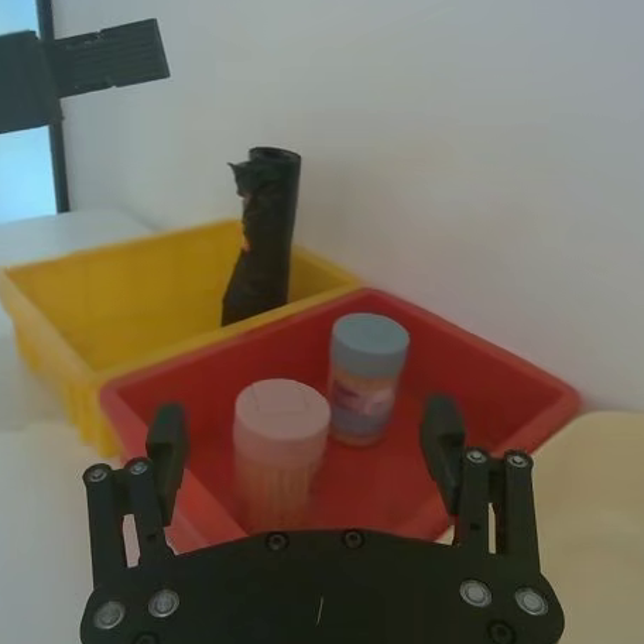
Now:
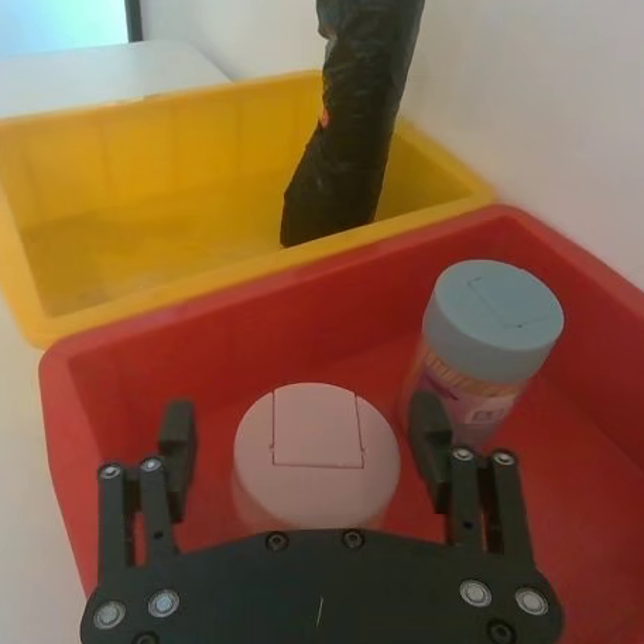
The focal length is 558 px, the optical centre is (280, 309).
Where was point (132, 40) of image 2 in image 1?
[60, 211]
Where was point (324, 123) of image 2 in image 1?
[246, 249]
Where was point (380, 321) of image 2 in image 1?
[301, 369]
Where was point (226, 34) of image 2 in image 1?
[149, 200]
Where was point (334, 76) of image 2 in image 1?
[250, 218]
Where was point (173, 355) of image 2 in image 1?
[176, 390]
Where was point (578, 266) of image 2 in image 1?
[416, 315]
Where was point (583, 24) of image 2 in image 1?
[390, 180]
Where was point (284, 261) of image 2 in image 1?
[235, 330]
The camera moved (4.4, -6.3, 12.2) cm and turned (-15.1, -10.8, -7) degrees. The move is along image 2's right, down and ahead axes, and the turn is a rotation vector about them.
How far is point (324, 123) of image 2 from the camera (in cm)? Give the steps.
In image 1: (246, 249)
Lens distortion: small
Without the rotation = (246, 249) rotated by (15.1, 10.8, 7) degrees = (371, 94)
Shift in x = 371 - 324 = 47 px
Pixels from centre = 371 - 280 = 91 px
Depth = (focal length × move right - pixels from centre × move ahead) / shift = (558 × 4.4 - 91 × 12.2) / 47 = (2455.2 - 1110.2) / 47 = 1345 / 47 = 28.6 cm
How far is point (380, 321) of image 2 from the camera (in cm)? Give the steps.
In image 1: (301, 369)
Lens distortion: small
Without the rotation = (301, 369) rotated by (15.1, 10.8, 7) degrees = (411, 229)
Shift in y = 229 - 321 = -92 px
Pixels from centre = 229 - 309 = -80 px
Depth = (focal length × move down - pixels from centre × move ahead) / shift = (558 × (-6.3) - (-80) × 12.2) / (-92) = (-3515.4 - (-976)) / (-92) = -2539.4 / (-92) = 27.6 cm
